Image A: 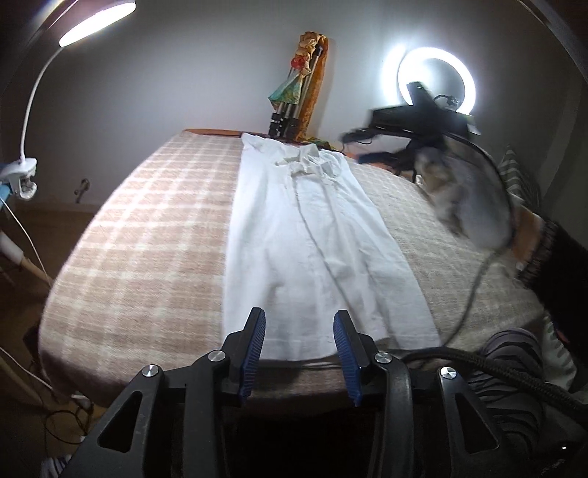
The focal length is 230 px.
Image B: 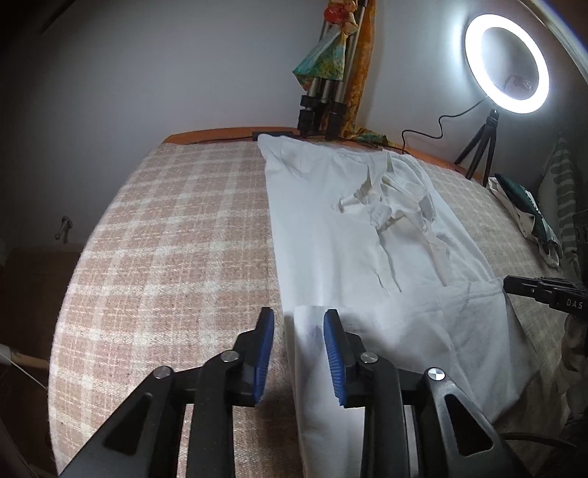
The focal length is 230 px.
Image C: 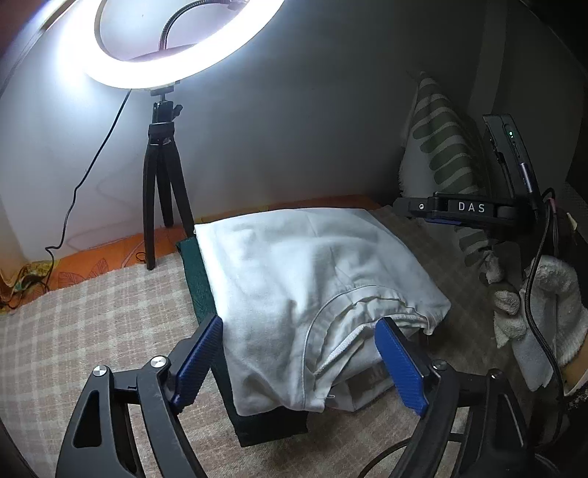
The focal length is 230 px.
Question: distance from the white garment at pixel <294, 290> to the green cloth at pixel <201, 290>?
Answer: The distance is about 7.7 cm.

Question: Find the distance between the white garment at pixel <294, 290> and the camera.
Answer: The camera is 18.1 cm from the white garment at pixel <294, 290>.

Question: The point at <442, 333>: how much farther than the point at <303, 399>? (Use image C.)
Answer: 13.2 cm.

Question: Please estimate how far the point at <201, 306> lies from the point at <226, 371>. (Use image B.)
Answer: That's roughly 8.9 cm.

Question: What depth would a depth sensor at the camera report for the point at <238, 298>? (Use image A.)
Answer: Close to 19.3 cm.

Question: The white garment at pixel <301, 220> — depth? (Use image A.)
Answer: 30.1 cm from the camera.

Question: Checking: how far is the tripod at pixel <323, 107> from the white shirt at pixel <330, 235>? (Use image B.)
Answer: Around 27.0 cm.

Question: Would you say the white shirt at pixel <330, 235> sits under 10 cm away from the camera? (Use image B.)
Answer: No.

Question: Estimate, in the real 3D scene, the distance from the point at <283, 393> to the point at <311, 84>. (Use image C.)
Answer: Around 42.3 cm.

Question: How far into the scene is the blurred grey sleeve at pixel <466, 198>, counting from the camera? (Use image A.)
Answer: Roughly 18.9 cm.

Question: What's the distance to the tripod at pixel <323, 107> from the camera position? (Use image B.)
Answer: Maybe 32.5 cm.

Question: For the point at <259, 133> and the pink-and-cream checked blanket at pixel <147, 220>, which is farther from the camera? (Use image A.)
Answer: The more distant is the point at <259, 133>.

